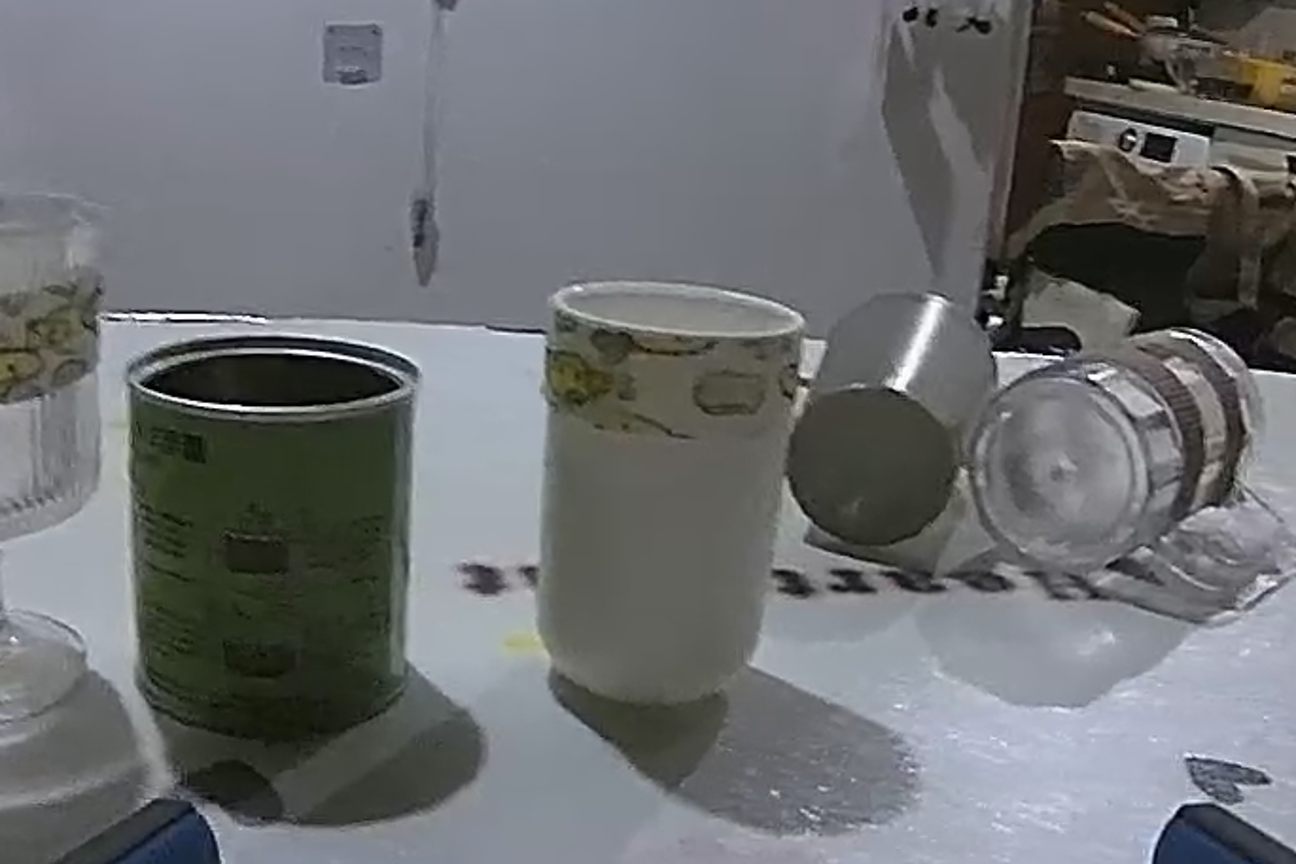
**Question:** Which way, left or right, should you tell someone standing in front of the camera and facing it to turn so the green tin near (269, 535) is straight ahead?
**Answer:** right

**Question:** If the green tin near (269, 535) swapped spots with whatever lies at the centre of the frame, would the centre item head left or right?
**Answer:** left

